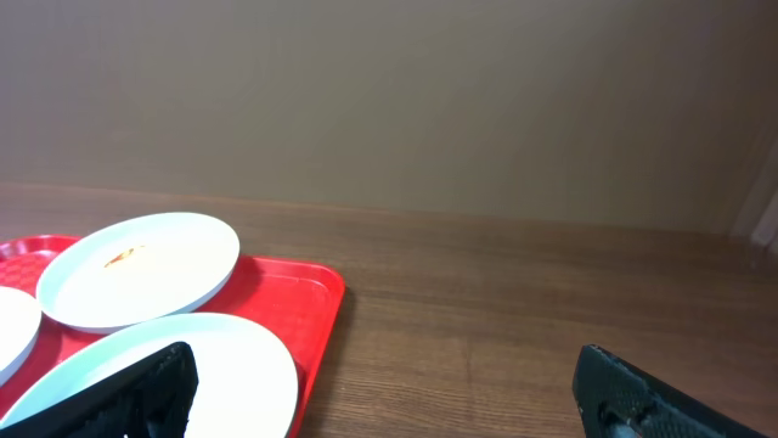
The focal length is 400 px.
Input: If you stood in front of the camera looking at it, would the back plate near (x=141, y=270) be on your right? Format: JSON
Output: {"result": "yes"}
Input: If the back plate near (x=141, y=270) gets towed away from the middle of the image, which side goes first, left or right? Format: JSON
Output: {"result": "left"}
